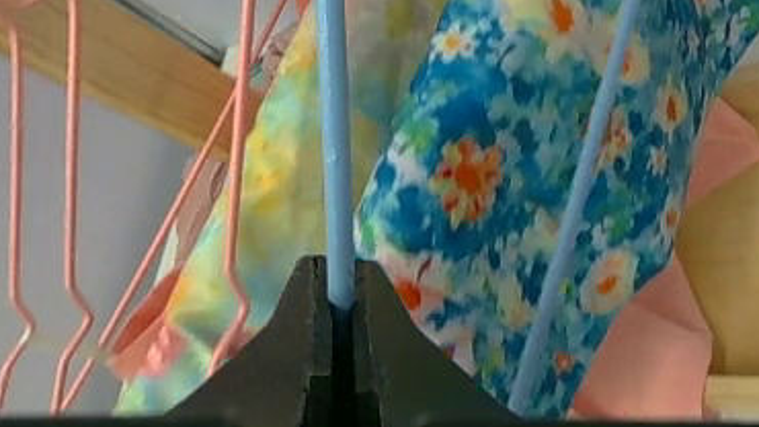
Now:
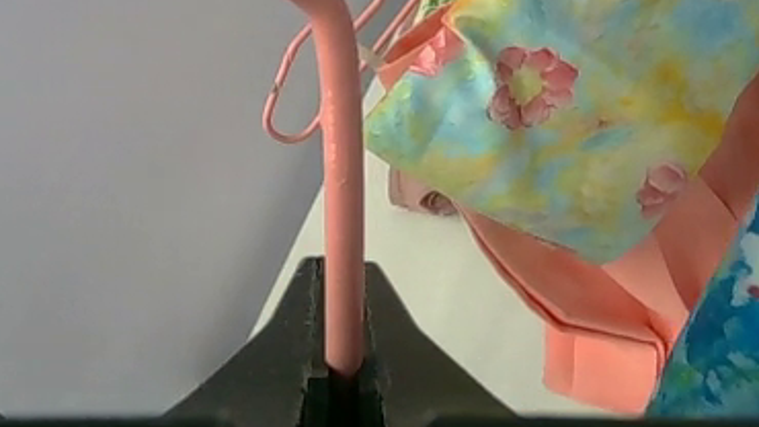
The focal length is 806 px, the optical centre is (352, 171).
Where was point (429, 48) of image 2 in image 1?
[154, 345]
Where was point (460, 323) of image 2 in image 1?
out of view
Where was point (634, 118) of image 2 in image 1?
hidden
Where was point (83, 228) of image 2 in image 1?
out of view
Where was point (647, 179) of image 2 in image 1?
hidden
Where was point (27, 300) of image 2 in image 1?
out of view
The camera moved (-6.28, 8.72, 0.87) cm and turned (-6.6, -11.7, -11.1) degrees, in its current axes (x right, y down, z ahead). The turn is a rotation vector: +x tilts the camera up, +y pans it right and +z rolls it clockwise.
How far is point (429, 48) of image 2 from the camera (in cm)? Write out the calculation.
Same point in image 1: (154, 345)
Lens distortion: small
Without the rotation = (154, 345) rotated by (6.6, 11.7, 11.1) degrees = (304, 222)
Disparity in y = 222 - 48 = 174 px
Pixels from centre = 222 - 171 = 51 px
Depth = (focal length * move down - pixels from centre * move ahead) / disparity = (806 * 8.72 - 51 * 0.87) / 174 = (7028.32 - 44.37) / 174 = 6983.95 / 174 = 40.1 cm
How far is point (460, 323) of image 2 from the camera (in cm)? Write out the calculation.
Same point in image 1: out of view, so can't triangulate
Depth by eye: about 75.5 cm
